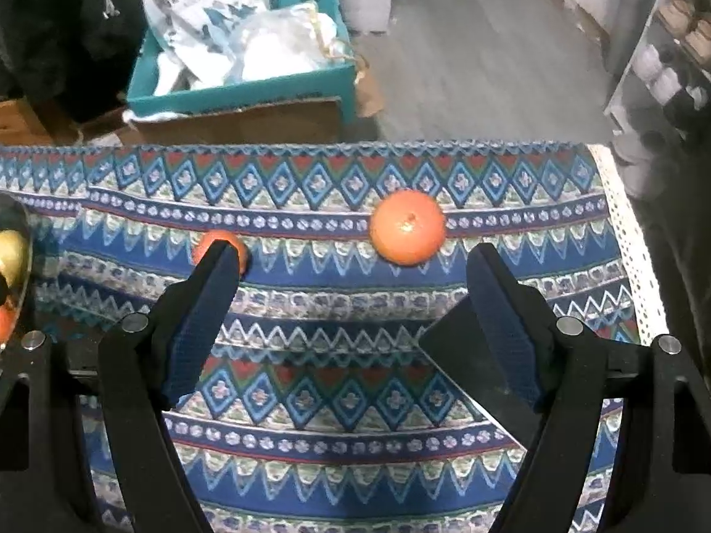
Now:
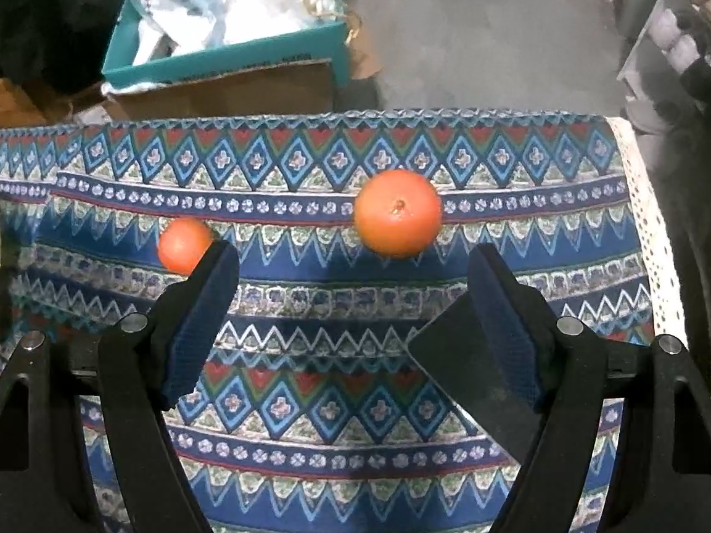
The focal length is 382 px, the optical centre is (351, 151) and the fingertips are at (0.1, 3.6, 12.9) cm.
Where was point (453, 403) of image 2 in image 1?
[461, 392]
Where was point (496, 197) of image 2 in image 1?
[490, 214]
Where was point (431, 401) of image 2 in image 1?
[440, 391]
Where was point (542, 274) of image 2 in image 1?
[533, 279]
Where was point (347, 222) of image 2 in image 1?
[362, 236]
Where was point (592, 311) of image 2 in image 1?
[579, 310]
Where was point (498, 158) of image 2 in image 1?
[492, 181]
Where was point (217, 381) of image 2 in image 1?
[244, 378]
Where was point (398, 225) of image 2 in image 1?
[409, 237]
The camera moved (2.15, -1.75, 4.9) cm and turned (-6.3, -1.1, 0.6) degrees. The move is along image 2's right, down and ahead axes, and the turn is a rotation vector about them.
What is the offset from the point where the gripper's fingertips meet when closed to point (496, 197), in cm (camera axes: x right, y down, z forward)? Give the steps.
Same point in image 1: (490, 214)
Lens distortion: too large to triangulate
Depth by eye ≈ 31.7 cm
Right of the camera ≈ 12.7 cm
Down from the camera ≈ 4.0 cm
From the fingertips = (right, down, depth) - fingertips = (12.7, 4.0, 31.7) - (0.1, 3.6, 12.9) = (12.6, 0.4, 18.8) cm
Is that point where the fingertips would close? no
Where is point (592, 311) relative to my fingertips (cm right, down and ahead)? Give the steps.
Same point in image 1: (579, 310)
Lens distortion: noticeable, but triangulation still works here
Corrected for the turn = (579, 310) rotated by (6.3, 1.1, -0.6) degrees = (582, 262)
Disparity in y = 262 - 311 = -49 px
Pixels from centre = 262 - 151 = 111 px
Depth = (focal length * move down - pixels from centre * move ahead) / disparity = (382 * (-1.75) - 111 * 4.9) / (-49) = (-668.5 - 543.9) / (-49) = -1212.4 / (-49) = 24.7 cm
Right of the camera ≈ 19.8 cm
Down from the camera ≈ 13.2 cm
From the fingertips = (right, down, depth) - fingertips = (19.8, 13.2, 24.7) - (0.1, 3.6, 12.9) = (19.7, 9.6, 11.8) cm
Is that point where the fingertips would close? no
